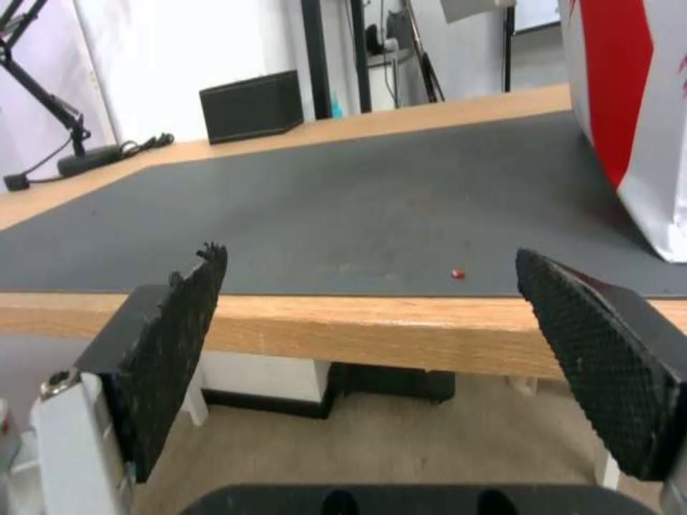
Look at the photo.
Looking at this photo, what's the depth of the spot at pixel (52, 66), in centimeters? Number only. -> 101.7
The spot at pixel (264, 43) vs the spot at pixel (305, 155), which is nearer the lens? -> spot at pixel (305, 155)
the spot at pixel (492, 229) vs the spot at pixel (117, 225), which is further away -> spot at pixel (117, 225)
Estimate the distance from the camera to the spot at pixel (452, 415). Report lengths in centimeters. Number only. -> 113.5
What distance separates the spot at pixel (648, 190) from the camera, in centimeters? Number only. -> 21.5
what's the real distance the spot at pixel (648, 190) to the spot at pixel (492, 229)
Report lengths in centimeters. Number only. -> 9.9
